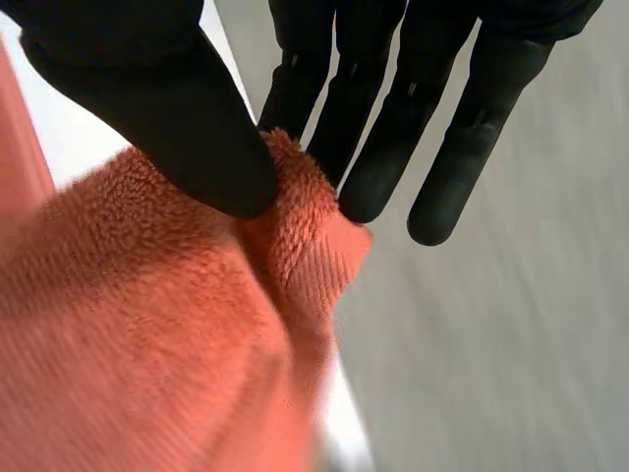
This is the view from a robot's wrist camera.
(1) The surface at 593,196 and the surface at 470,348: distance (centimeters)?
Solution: 26.8 cm.
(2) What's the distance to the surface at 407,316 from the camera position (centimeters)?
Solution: 59.8 cm.
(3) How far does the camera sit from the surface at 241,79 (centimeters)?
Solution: 68.8 cm.
